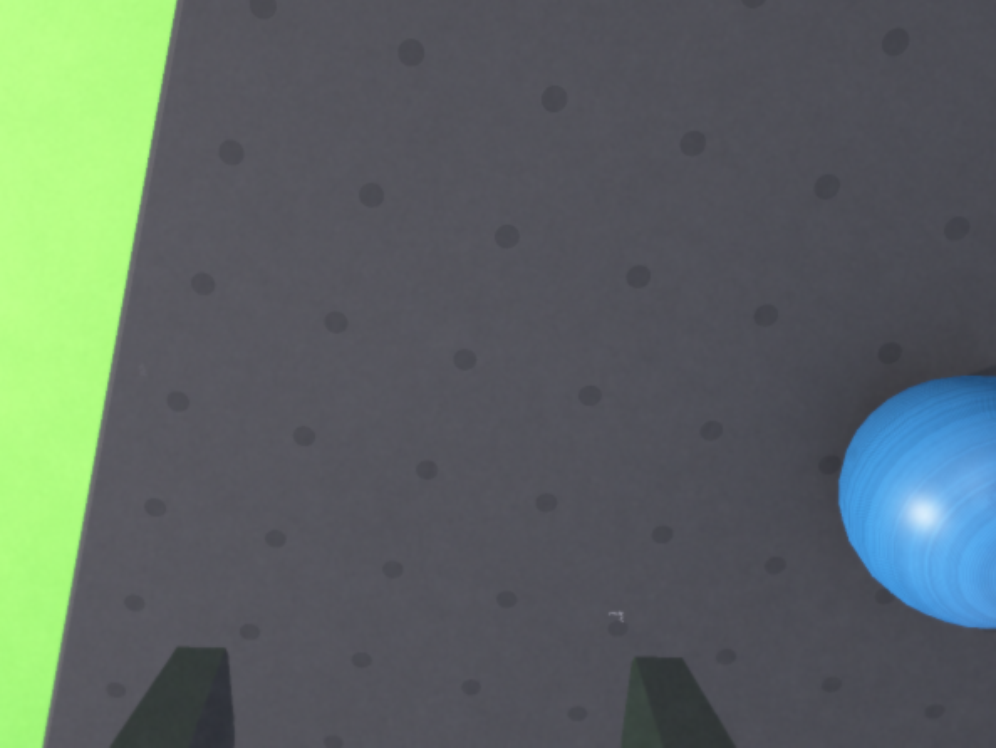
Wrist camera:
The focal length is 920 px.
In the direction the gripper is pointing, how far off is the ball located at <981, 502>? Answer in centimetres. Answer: approximately 5.9 cm
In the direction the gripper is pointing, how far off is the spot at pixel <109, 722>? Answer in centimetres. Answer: approximately 11.0 cm
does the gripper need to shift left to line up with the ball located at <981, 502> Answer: nope
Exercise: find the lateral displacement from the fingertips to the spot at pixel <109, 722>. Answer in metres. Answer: left: 0.096 m
